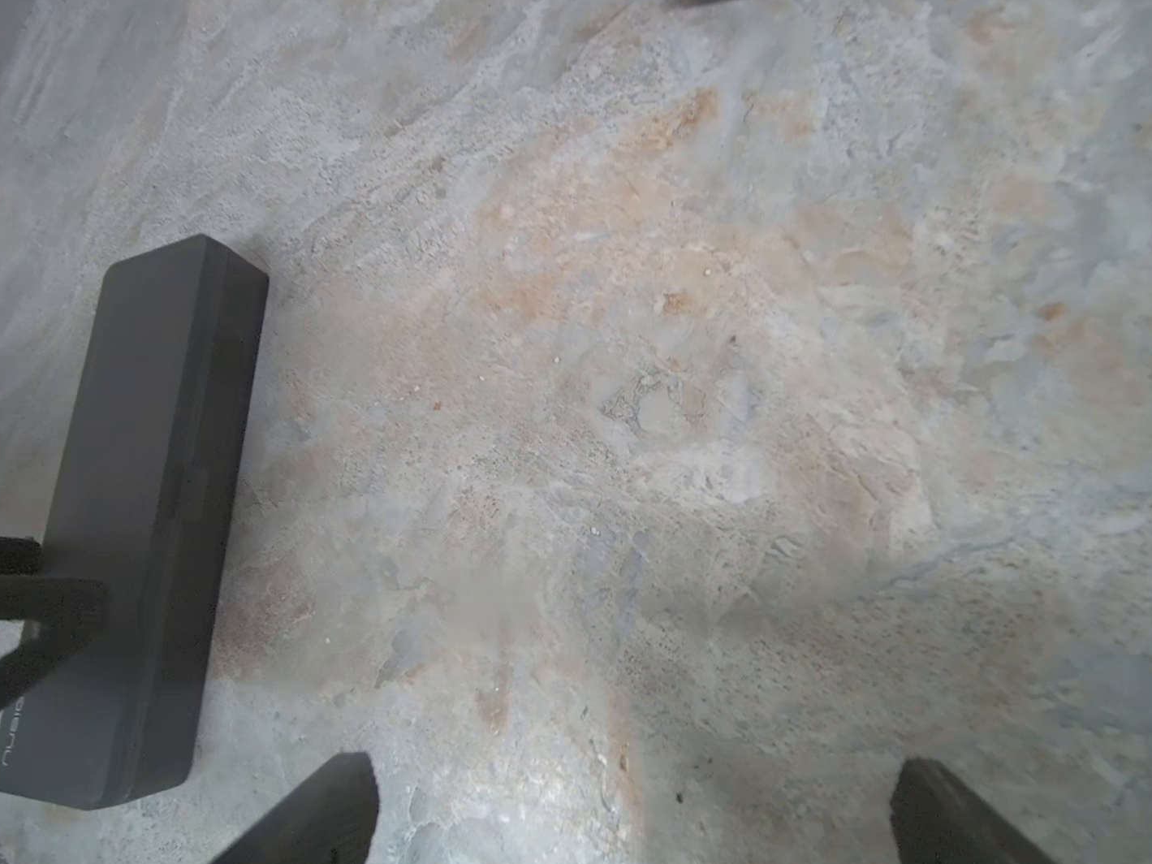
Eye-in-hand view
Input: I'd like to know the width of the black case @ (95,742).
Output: 72 mm
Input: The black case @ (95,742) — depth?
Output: 183 mm
